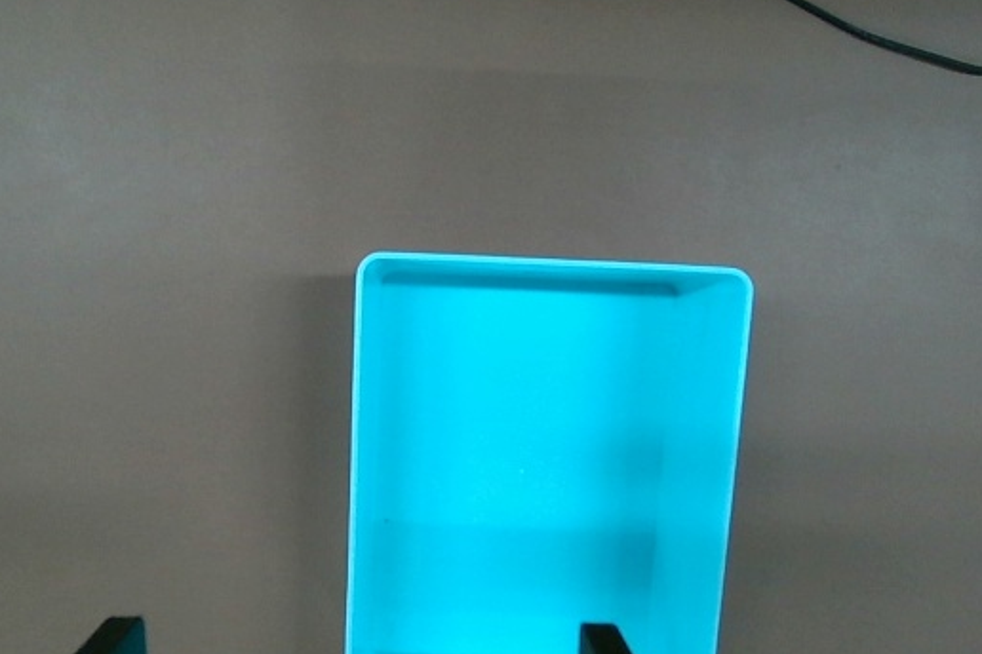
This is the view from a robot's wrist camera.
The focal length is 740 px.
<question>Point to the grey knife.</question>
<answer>I don't see the grey knife anywhere in the frame.</answer>
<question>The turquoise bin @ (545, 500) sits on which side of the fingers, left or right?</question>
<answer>Right.</answer>
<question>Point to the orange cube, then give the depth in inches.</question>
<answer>I can't see the orange cube here.</answer>
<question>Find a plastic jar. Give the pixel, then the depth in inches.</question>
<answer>This image doesn't seem to have a plastic jar in it.</answer>
